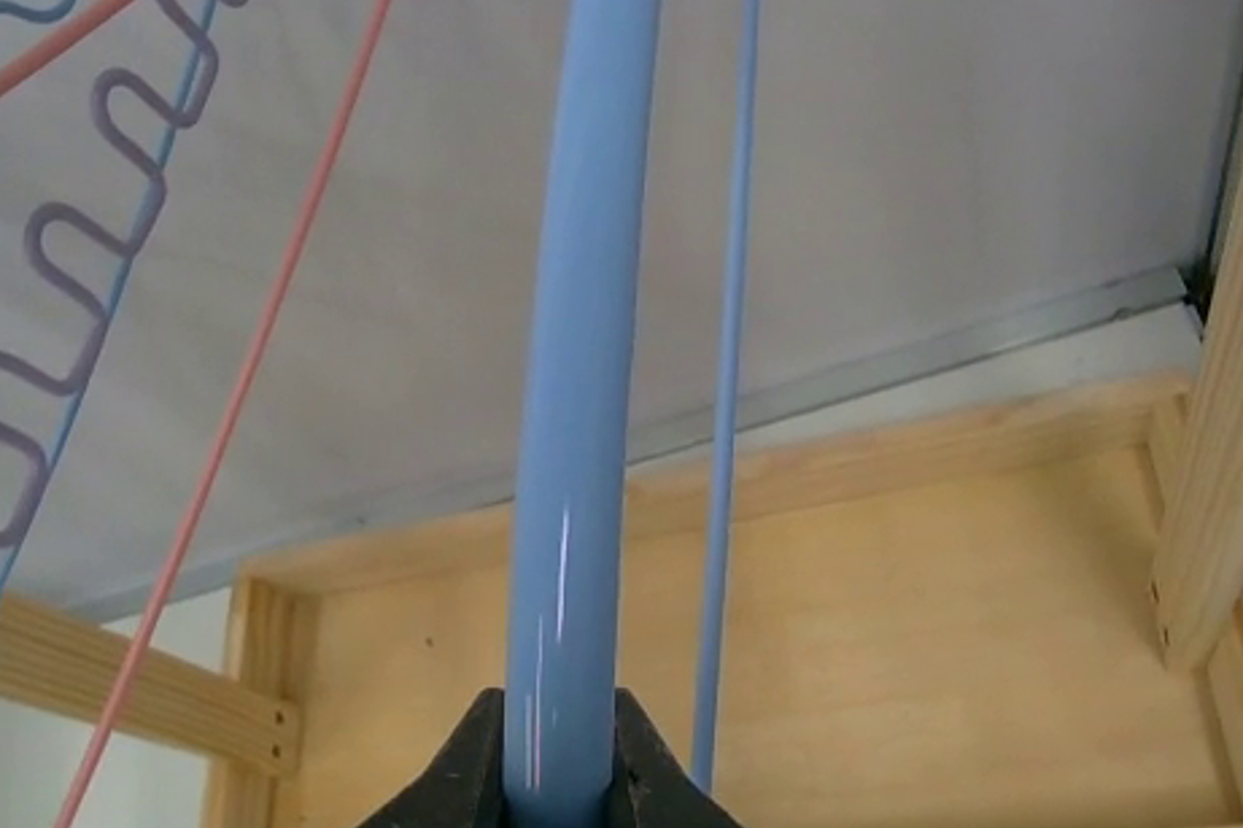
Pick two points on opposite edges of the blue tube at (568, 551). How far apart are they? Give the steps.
True span: about 1.0 cm
Edges: (512, 549), (617, 554)
Span in pixels = sqrt((617 - 512)^2 + (554 - 549)^2) = 105 px
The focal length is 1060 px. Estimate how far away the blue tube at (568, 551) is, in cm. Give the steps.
Depth = focal length * true span / span in pixels = 1060 * 1.0 / 105 = 10.1 cm
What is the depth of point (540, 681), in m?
0.10
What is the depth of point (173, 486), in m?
0.70
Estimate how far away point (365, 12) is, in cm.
42.4
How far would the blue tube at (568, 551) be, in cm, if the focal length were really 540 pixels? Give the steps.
Depth = focal length * true span / span in pixels = 540 * 1.0 / 105 = 5.1 cm
